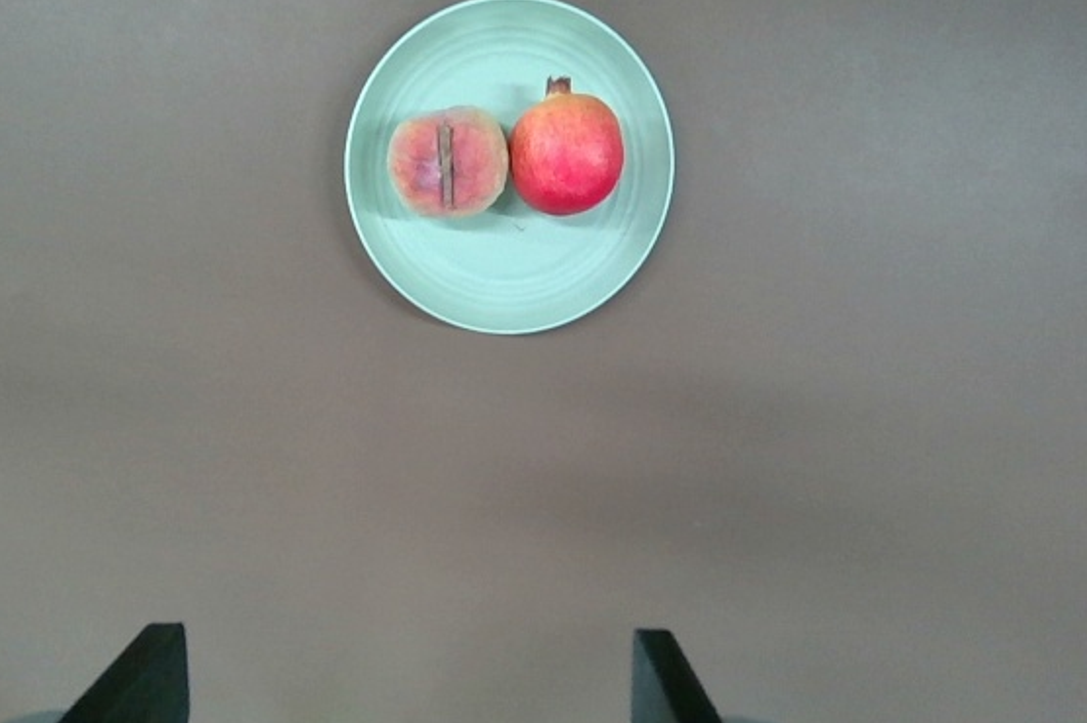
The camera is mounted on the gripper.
Q: Straight-line distance, the pomegranate-like fruit at (x=567, y=153) to the green plate at (x=503, y=270)? A rough figure will do.
A: Approximately 111 mm.
Q: Can you see whether the green plate at (x=503, y=270) or the pomegranate-like fruit at (x=567, y=153) is farther from the camera?
A: The green plate, it's more distant.
Q: For a two-finger grasp, how wide is the pomegranate-like fruit at (x=567, y=153)? A rough figure will do.
A: That'd be about 73 mm.
